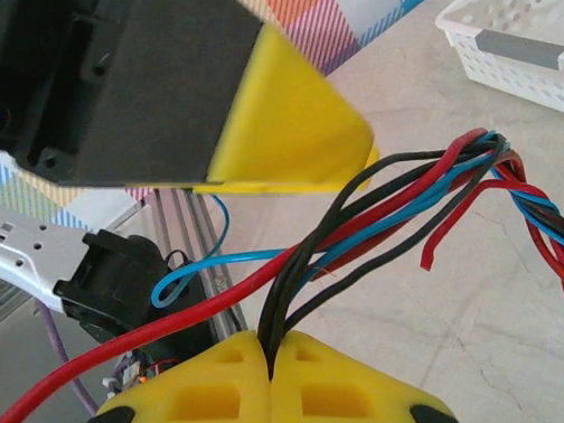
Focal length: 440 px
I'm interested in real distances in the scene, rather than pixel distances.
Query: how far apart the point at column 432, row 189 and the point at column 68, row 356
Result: roughly 583 mm
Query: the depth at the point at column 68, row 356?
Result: roughly 558 mm
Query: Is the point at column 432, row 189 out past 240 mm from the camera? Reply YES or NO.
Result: NO
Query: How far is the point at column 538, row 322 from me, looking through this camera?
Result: roughly 301 mm
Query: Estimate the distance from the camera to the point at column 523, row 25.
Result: roughly 458 mm
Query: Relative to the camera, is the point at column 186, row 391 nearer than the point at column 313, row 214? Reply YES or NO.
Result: YES
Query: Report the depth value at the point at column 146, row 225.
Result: roughly 657 mm
